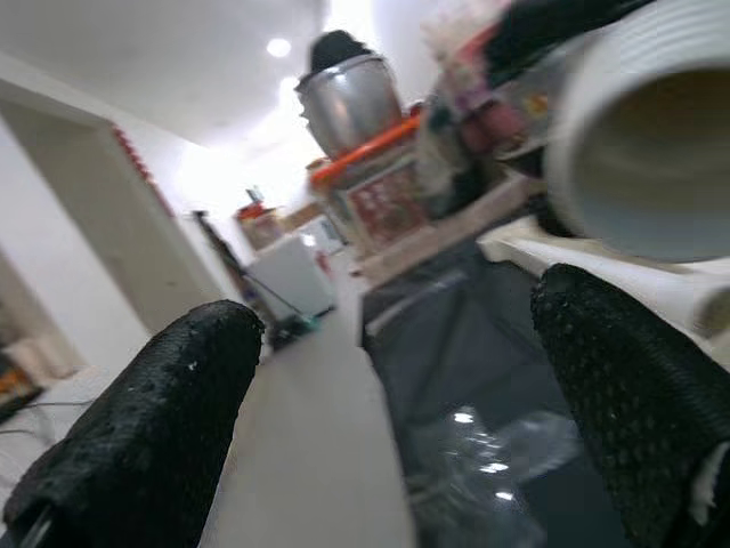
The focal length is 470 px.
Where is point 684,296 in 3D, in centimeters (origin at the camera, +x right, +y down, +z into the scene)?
(21.2, 1.5, 31.1)

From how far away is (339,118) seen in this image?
49.16 inches

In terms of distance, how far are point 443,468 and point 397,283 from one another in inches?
22.34

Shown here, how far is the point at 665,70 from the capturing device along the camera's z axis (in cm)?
12.8

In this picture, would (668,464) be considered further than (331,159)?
No

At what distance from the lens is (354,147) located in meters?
1.276

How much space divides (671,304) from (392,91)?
111.5 cm

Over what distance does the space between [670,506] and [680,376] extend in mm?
17

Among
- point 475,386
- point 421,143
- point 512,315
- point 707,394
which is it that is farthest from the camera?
point 421,143

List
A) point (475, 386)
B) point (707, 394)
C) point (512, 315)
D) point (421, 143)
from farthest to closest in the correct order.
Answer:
point (421, 143) → point (512, 315) → point (475, 386) → point (707, 394)

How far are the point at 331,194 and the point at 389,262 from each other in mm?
254

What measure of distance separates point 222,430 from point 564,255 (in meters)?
0.494

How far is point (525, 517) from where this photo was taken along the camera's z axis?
280 millimetres

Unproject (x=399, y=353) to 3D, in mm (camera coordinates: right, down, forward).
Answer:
(39, 103, 608)

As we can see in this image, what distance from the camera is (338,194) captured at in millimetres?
1303

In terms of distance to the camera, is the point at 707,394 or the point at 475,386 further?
the point at 475,386

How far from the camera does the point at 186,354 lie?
2.91 inches

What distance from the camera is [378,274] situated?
129.9 cm

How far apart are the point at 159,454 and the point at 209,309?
32 millimetres

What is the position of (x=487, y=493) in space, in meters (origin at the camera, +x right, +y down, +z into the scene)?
(0.079, 0.148, 0.312)

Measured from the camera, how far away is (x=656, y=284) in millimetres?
338

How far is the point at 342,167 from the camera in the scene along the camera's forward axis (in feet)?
4.192

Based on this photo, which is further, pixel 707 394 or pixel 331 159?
pixel 331 159
